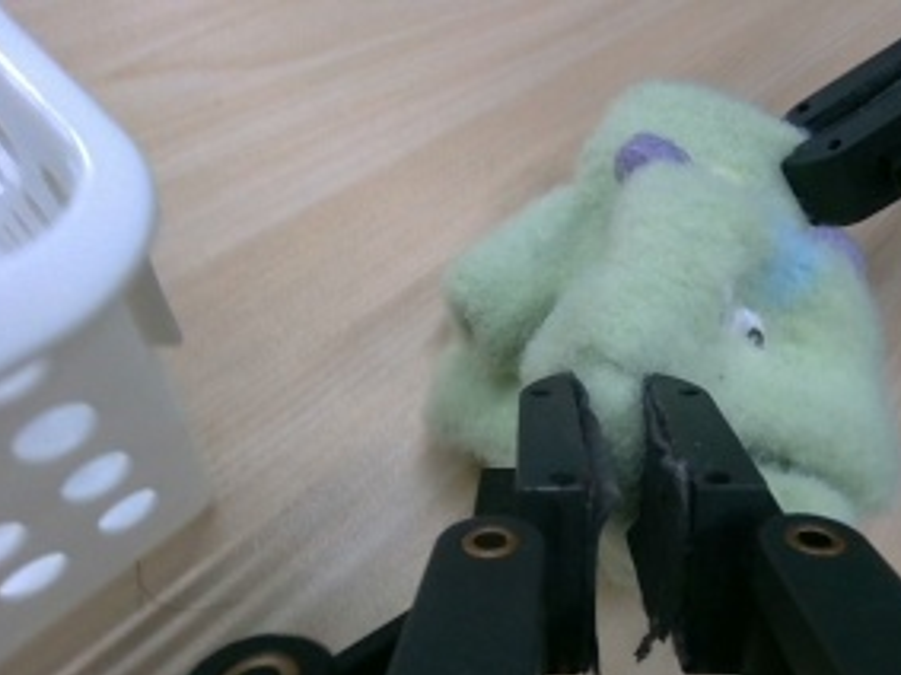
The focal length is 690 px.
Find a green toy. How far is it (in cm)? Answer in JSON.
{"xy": [676, 300], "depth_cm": 10.0}
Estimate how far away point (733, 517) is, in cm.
7.4
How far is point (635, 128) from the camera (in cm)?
15.3
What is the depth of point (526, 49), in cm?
23.3
